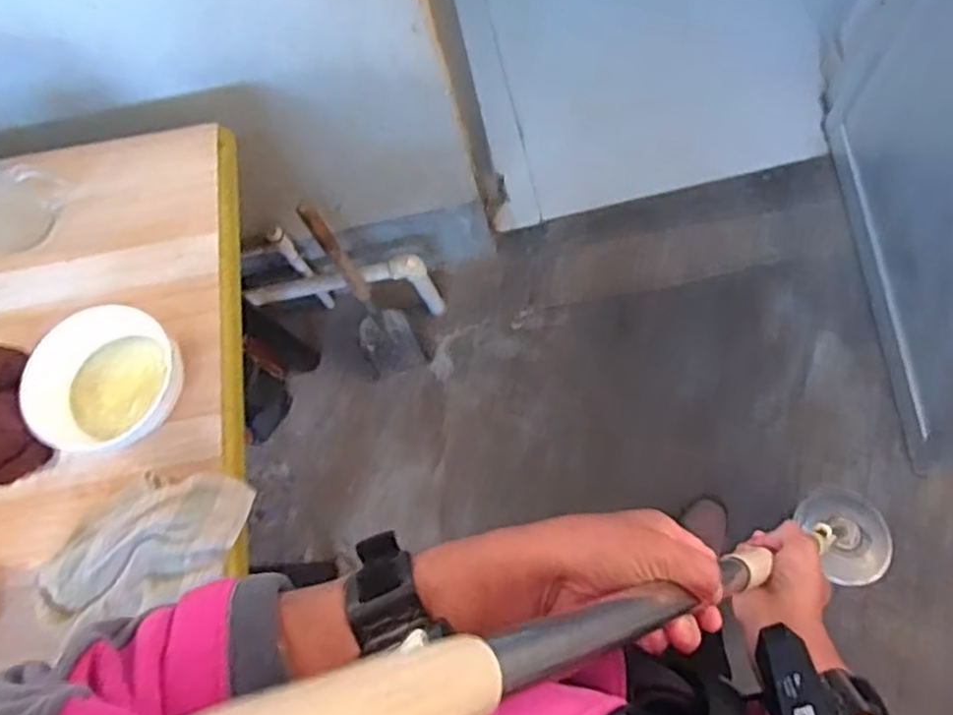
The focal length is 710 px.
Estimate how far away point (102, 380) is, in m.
0.676
